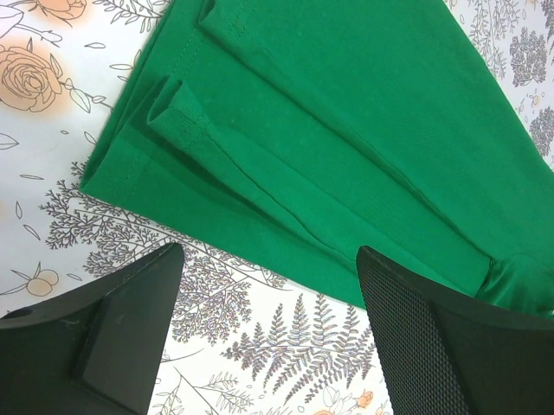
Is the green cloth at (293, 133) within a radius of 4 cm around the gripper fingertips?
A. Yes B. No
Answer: B
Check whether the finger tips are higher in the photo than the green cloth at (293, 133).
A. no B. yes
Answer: A
